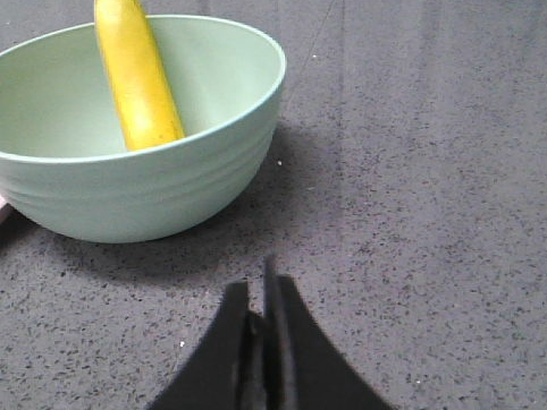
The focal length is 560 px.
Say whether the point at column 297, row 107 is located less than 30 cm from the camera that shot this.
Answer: No.
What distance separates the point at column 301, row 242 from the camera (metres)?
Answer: 0.347 m.
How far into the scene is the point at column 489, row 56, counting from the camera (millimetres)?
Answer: 552 mm.
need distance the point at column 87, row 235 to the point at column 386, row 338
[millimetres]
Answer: 167 mm.
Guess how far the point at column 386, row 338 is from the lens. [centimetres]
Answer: 28.9 cm.
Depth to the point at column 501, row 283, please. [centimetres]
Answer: 31.6 cm.
